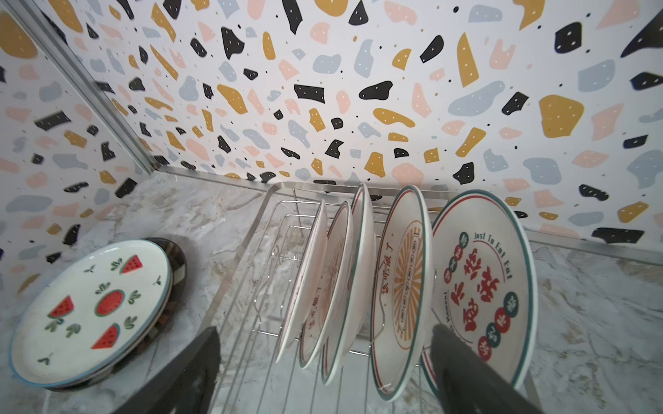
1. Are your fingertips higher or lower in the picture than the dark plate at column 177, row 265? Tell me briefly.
In the picture, the fingertips appear lower than the dark plate at column 177, row 265.
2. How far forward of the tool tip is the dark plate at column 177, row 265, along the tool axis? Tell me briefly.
25.7 centimeters.
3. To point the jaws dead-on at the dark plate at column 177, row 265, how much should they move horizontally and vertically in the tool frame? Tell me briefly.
Move the gripper 26.6 centimeters left and 18.2 centimeters down.
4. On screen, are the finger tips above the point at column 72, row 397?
Yes.
